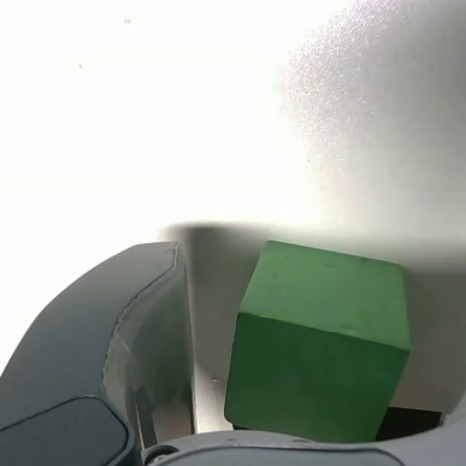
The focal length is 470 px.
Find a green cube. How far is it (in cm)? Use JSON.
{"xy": [320, 349], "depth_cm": 11.3}
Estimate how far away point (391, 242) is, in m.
0.133
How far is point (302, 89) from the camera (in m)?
0.120
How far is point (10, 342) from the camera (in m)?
0.212
